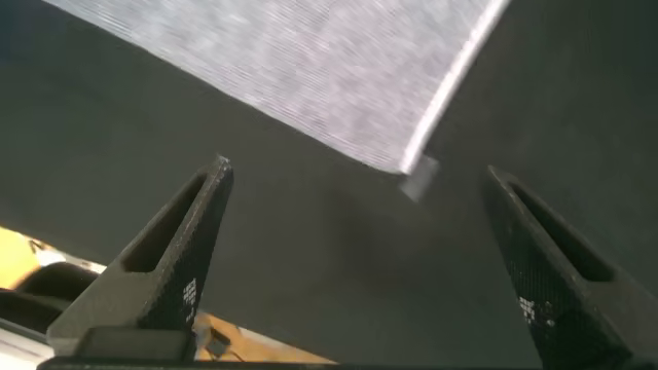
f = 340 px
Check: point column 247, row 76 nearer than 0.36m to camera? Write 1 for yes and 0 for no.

1

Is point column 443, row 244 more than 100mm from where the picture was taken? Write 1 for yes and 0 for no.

1

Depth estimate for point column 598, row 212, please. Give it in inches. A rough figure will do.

9in

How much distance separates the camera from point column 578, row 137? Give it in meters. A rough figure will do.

0.20m

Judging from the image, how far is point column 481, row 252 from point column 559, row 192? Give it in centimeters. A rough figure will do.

6cm

